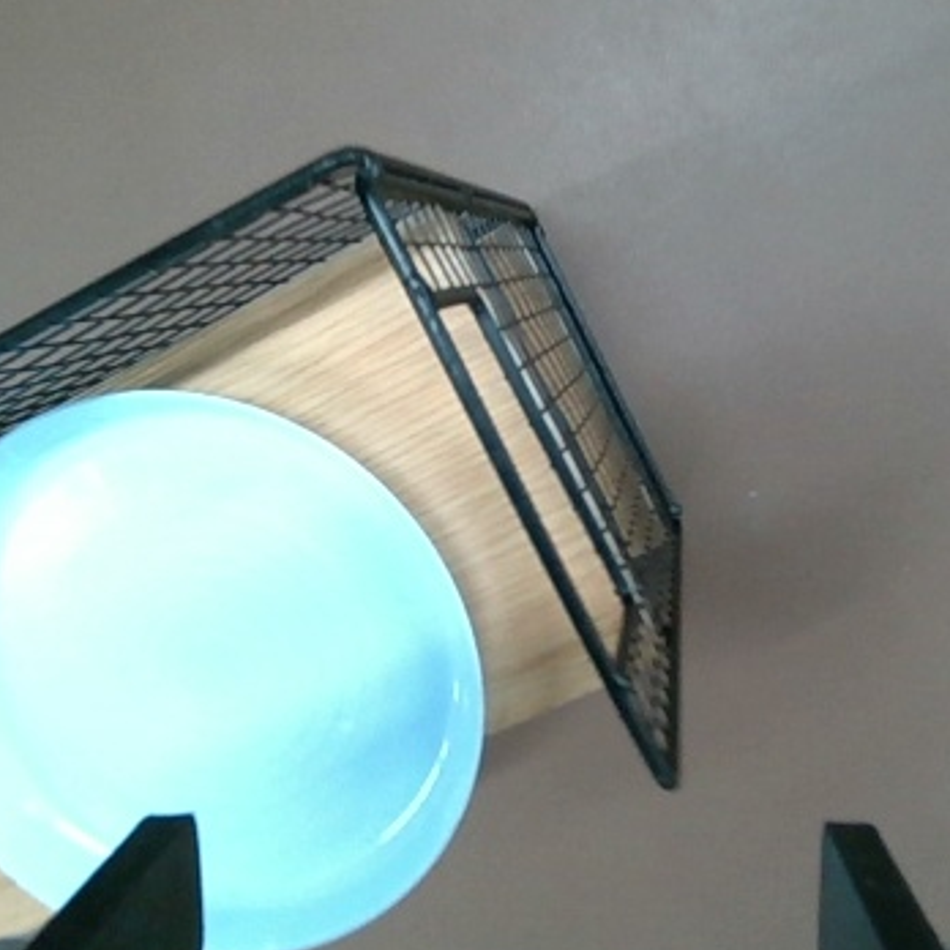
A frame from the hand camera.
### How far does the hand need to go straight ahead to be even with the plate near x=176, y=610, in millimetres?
The plate near x=176, y=610 is 177 millimetres ahead.

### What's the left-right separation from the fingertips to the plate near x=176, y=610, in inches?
Looks like 4.8 inches to the left.

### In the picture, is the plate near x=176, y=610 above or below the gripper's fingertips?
In the picture, the plate near x=176, y=610 is above the gripper's fingertips.

